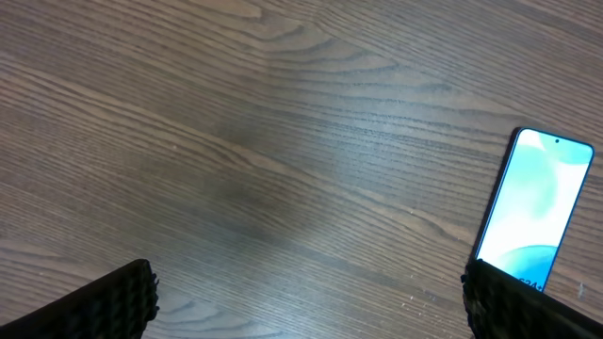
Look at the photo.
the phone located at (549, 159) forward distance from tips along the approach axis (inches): 7.4
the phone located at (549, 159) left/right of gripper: right
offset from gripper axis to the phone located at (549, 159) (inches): right: 9.1, then down: 1.7
